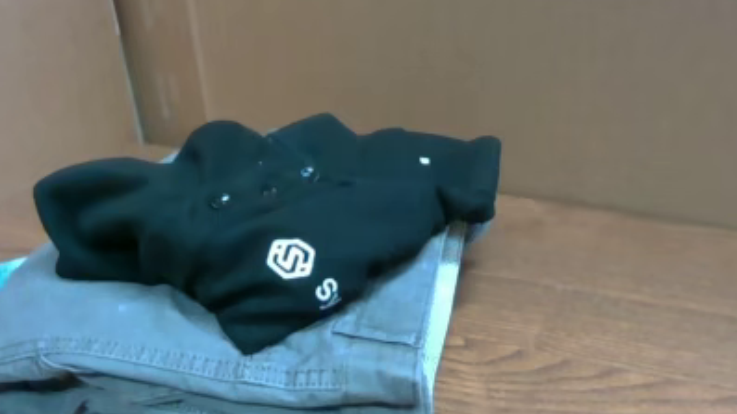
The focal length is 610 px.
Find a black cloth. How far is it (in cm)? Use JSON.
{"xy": [264, 223], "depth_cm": 31.2}
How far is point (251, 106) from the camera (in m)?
0.68
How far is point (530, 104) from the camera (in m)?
0.57
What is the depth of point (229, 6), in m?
0.62
